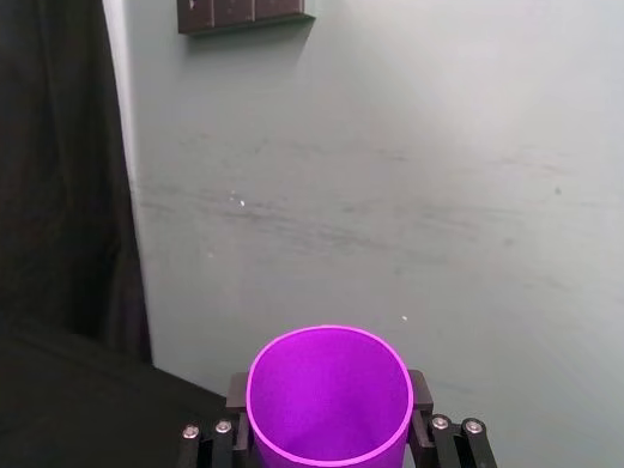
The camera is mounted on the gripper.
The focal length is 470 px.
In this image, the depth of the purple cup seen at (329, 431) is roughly one hundred seventy-seven millimetres.
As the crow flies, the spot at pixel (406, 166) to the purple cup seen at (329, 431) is five hundred thirty-eight millimetres.
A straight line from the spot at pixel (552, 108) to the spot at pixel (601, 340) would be two hundred eighty-four millimetres long.
